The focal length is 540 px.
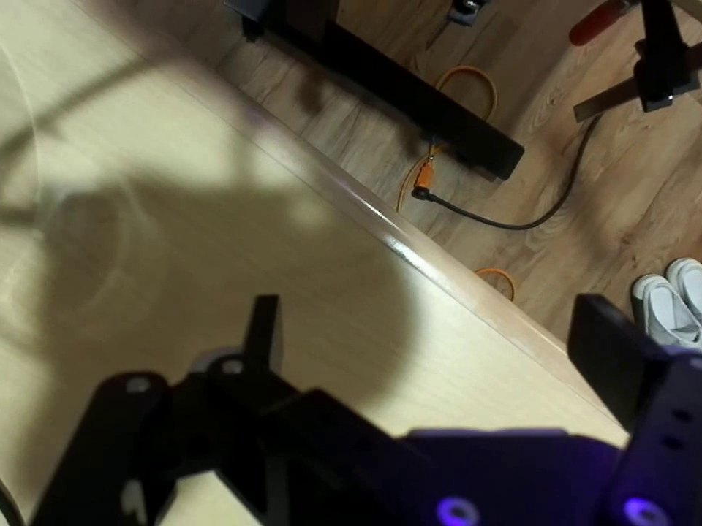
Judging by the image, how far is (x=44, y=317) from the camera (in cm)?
36.2

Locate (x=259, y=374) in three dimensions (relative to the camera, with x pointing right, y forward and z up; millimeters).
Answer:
(-19, 113, -24)

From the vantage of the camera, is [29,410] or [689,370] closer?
[689,370]

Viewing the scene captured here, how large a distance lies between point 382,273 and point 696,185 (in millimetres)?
1230

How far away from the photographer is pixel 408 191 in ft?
3.941

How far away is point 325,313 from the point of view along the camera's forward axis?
38.4 cm

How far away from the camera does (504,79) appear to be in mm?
1223

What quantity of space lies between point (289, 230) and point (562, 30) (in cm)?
112.1

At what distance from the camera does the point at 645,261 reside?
130.3cm

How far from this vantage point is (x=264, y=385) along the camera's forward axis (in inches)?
4.27

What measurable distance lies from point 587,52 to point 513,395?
1.105m

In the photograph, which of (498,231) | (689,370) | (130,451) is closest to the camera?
(130,451)

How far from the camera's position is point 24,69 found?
0.352 metres

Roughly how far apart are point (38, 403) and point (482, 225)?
3.392ft

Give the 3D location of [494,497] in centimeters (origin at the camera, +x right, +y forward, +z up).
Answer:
(2.1, 8.1, -3.5)

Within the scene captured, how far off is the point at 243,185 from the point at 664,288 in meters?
1.219

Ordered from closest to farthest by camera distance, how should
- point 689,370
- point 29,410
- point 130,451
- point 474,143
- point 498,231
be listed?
point 130,451
point 689,370
point 29,410
point 474,143
point 498,231

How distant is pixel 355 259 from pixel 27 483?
279 mm

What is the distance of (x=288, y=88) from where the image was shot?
3.794ft

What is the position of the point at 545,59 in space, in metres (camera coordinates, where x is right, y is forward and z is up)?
(0.439, 1.233, 0.460)

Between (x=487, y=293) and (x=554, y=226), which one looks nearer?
(x=487, y=293)

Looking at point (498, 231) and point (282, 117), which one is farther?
point (498, 231)

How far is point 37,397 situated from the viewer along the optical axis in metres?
0.364
